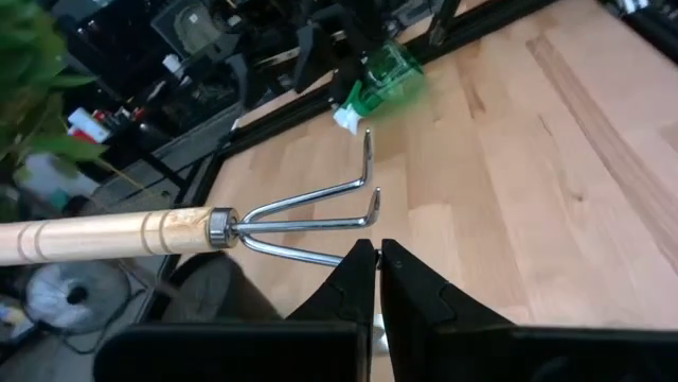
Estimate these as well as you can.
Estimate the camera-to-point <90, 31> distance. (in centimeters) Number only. 290.3
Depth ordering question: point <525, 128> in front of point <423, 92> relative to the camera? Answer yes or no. yes
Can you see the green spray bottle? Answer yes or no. yes
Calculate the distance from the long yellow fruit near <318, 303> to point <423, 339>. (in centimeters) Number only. long yellow fruit not visible
